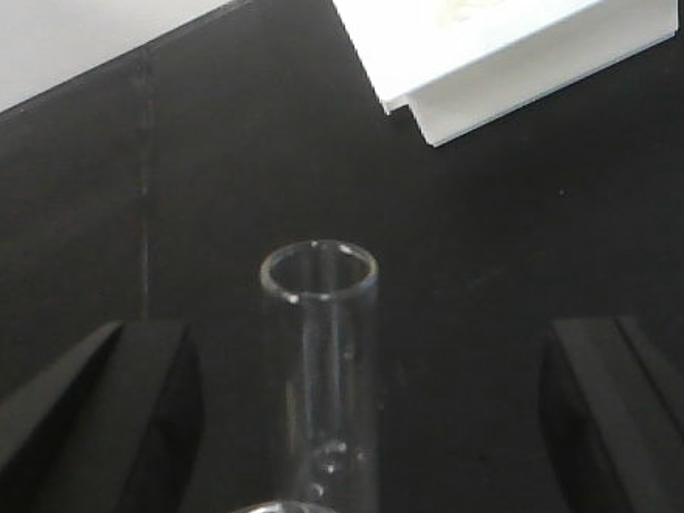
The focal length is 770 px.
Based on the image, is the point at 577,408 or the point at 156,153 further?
the point at 156,153

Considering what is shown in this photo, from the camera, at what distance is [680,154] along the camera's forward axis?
317 mm

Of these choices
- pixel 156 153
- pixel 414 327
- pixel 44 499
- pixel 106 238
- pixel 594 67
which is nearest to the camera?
pixel 44 499

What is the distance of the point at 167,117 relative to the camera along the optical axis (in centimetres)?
51.6

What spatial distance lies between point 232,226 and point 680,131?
0.739ft

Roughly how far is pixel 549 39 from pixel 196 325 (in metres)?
0.212

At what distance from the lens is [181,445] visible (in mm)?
103

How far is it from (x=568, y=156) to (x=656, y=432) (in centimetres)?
27.3

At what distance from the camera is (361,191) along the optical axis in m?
0.385

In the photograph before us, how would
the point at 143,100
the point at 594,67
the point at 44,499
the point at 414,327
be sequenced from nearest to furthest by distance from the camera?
the point at 44,499
the point at 414,327
the point at 594,67
the point at 143,100

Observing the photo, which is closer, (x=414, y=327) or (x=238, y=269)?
(x=414, y=327)

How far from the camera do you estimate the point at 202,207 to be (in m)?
0.433

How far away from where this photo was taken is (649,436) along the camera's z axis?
86 mm

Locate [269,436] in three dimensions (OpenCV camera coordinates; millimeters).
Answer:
(-29, 71, 313)

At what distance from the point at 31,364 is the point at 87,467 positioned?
34.8cm

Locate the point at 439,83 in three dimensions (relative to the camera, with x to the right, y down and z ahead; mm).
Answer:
(42, -75, 326)

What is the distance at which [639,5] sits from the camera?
1.113ft

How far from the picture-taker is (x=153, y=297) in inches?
15.70

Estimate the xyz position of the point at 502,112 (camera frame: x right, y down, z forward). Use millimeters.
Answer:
(79, -71, 372)

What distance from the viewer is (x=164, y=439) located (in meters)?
0.095

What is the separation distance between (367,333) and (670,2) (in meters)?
0.208

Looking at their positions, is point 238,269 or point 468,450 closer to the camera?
point 468,450

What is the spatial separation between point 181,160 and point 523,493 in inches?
11.82
